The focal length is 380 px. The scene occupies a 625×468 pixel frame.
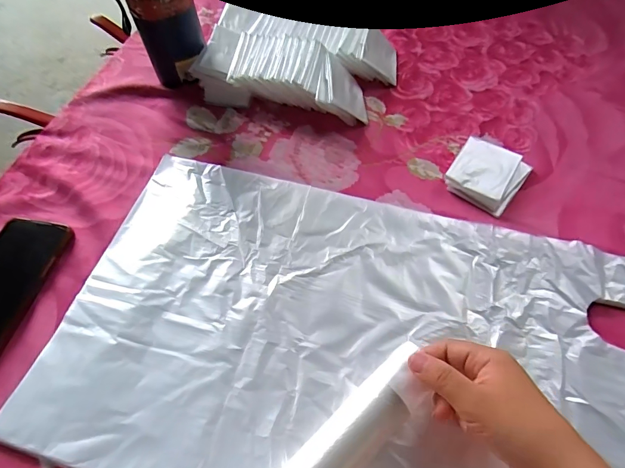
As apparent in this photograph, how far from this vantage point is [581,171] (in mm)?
434

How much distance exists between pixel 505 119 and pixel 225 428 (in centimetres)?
46.7

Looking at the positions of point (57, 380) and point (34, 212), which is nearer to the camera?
point (57, 380)

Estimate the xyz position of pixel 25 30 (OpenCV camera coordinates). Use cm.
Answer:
(-112.5, -79.8, 150.0)

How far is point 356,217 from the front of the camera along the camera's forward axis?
1.319 feet

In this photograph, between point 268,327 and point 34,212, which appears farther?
point 34,212

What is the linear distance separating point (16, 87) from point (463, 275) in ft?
5.48

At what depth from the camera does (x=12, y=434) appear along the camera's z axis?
30.2 cm

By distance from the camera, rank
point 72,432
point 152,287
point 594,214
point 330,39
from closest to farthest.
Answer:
point 72,432 < point 152,287 < point 594,214 < point 330,39

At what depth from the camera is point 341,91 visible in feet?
1.52

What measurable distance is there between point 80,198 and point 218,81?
8.55 inches

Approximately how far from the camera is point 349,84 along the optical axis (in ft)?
1.60

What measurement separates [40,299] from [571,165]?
579 millimetres

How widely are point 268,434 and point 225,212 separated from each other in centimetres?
21.9

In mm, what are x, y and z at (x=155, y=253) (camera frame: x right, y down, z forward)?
(-156, 19, 382)

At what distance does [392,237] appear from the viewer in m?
0.39

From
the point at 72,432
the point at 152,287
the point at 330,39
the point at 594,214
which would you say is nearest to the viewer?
the point at 72,432

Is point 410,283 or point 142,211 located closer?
point 410,283

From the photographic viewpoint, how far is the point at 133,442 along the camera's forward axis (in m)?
0.30

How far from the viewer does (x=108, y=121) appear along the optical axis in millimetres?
498

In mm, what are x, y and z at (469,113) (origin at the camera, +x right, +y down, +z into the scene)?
(200, -153, 486)

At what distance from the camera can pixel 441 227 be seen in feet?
1.29

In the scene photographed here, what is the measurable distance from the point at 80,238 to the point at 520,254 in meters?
0.45
